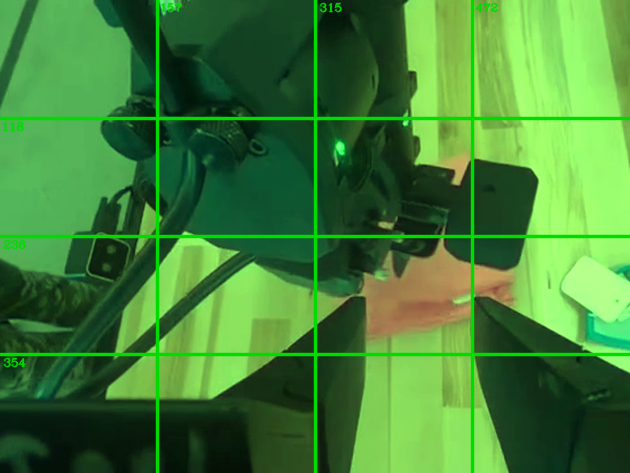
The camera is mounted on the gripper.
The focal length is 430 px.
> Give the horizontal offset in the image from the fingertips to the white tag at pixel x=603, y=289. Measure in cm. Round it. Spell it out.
right: seventeen centimetres
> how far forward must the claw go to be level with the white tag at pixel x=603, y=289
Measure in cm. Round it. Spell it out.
twenty-one centimetres
